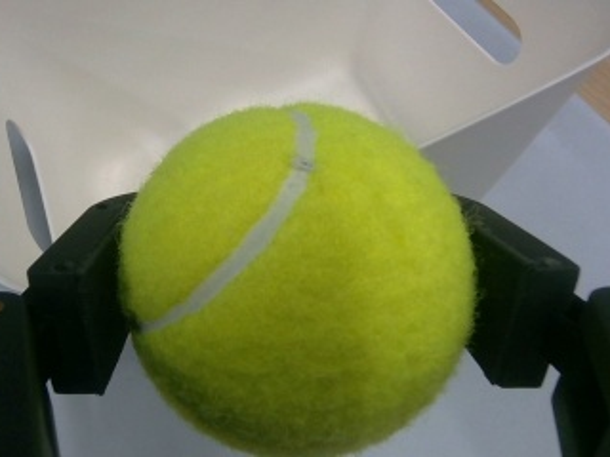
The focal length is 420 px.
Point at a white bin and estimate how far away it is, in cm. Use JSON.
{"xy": [103, 75], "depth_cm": 27.0}
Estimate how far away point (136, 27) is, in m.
0.255
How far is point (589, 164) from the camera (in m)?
0.293
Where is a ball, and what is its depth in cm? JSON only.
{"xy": [296, 267], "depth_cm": 6.2}
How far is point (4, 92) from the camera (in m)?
0.217
